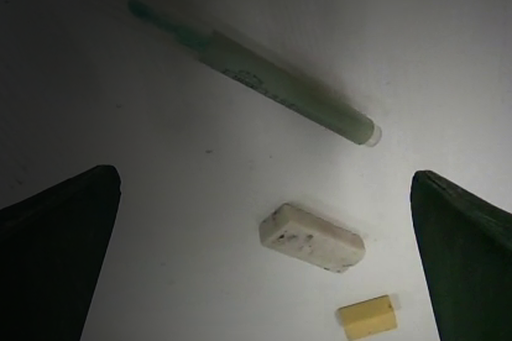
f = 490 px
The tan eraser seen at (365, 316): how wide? Maybe 0.032 m.
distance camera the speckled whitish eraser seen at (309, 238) 0.222 m or so.
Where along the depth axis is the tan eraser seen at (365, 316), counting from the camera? Maybe 0.287 m.
